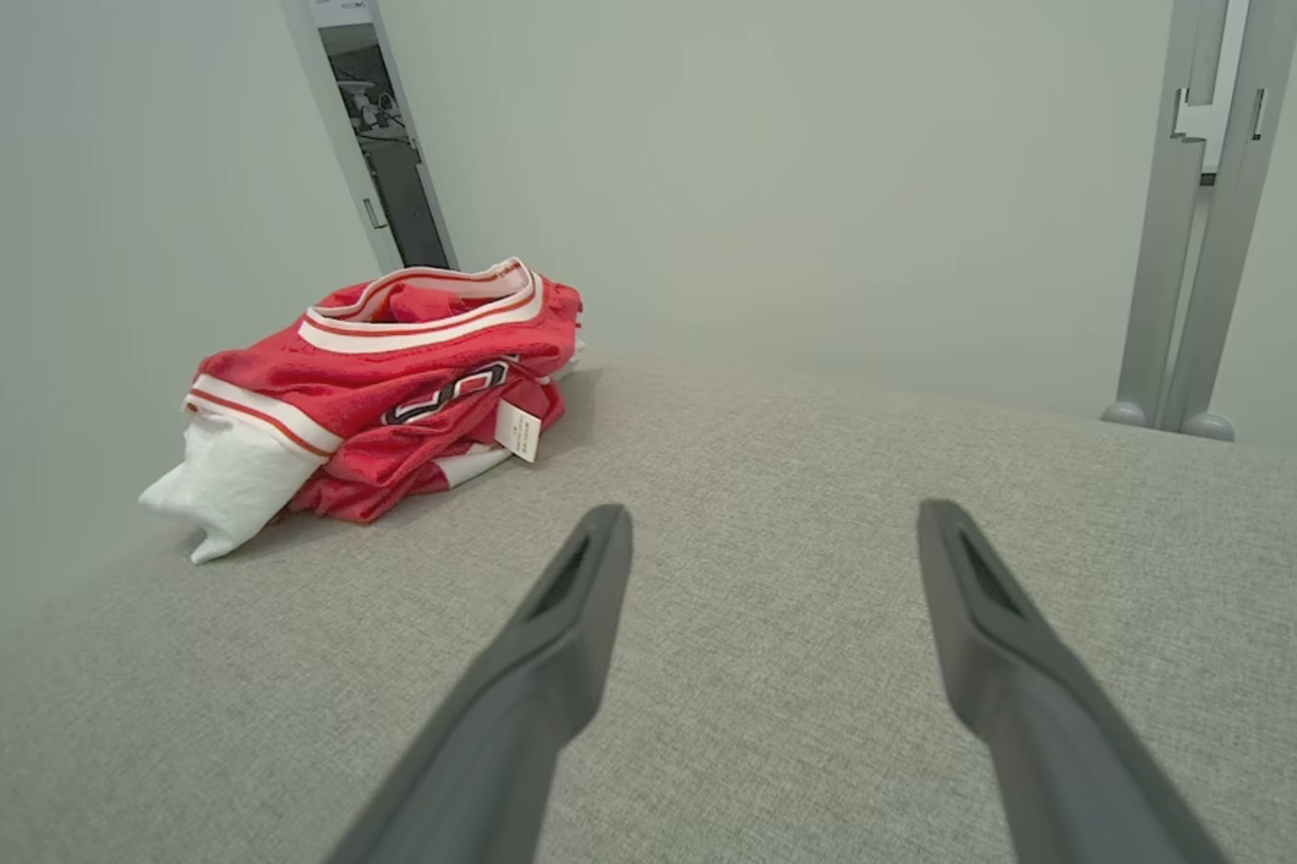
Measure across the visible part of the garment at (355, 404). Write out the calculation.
Actual size ~ 26.4 cm
Opposite edges: (148, 489), (577, 315)
Size in the image = sqrt((577 - 148)**2 + (489 - 315)**2) = 463 px
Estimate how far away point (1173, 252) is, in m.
0.579
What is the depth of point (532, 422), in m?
0.391
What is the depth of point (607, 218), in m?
0.900
